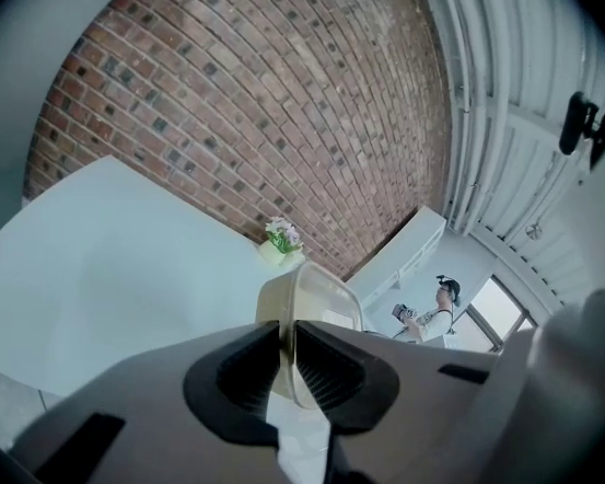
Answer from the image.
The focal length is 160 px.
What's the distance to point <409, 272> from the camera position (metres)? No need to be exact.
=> About 1.57 m
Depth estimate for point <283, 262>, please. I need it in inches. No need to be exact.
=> About 30 in
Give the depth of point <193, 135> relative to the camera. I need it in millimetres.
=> About 403 mm
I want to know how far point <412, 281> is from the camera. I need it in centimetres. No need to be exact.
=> About 206 cm
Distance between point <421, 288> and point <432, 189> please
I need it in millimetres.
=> About 1313 mm
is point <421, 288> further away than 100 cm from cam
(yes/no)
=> Yes
